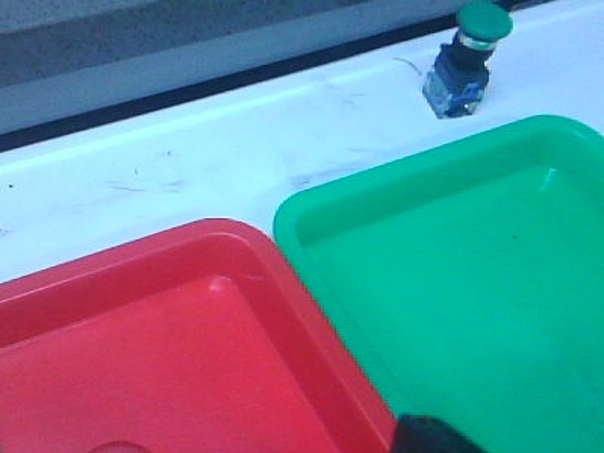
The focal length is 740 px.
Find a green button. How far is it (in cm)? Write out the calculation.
Location: (483, 20)
Edges: (460, 9), (507, 33)
Apparent size = √((507 - 460)² + (33 - 9)²) = 53 px
Actual size ≈ 3.6 cm
Depth = focal length × actual size / apparent size = 740 × 3.6 / 53 = 50.3 cm
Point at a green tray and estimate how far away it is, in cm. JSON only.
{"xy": [500, 273], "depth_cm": 47.9}
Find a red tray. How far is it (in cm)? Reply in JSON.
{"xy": [180, 343], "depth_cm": 42.6}
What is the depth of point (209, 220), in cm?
44.5
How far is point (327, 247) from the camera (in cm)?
47.9
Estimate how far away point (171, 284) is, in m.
0.444
